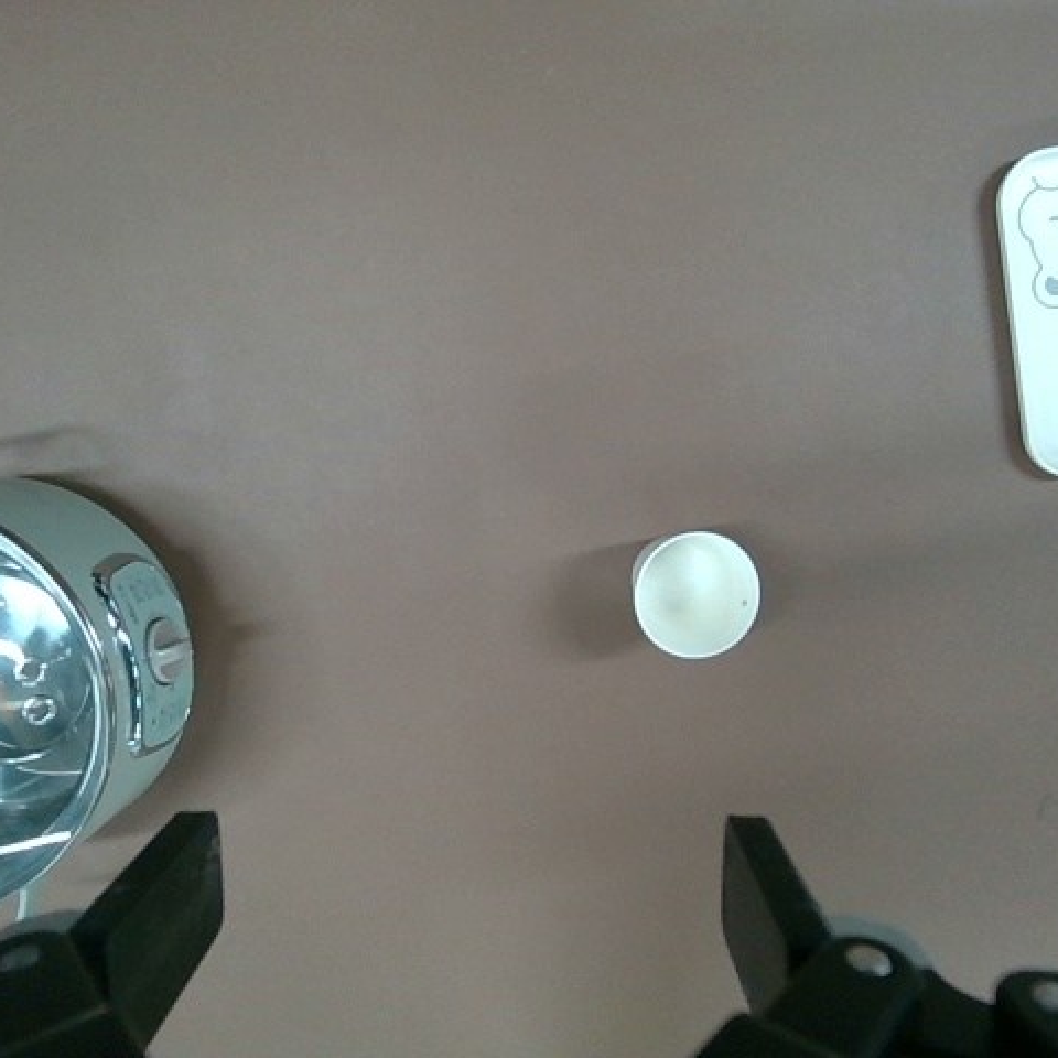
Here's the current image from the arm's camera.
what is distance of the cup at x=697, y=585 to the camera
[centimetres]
~51.5 centimetres.

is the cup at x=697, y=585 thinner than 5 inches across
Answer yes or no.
Yes.

